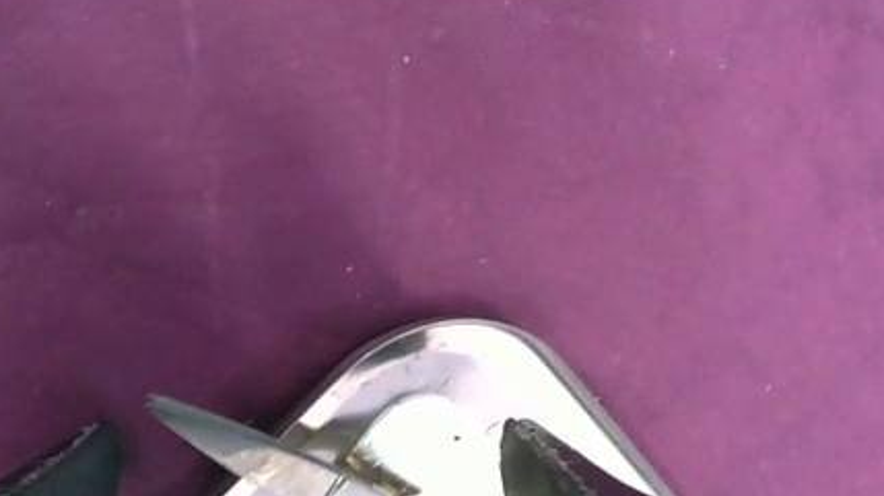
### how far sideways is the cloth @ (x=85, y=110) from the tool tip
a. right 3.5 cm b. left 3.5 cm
b

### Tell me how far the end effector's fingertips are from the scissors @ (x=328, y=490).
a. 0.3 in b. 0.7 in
b

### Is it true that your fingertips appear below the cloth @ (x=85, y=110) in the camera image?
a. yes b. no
a

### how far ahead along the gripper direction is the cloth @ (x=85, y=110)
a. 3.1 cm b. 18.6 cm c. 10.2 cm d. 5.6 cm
a

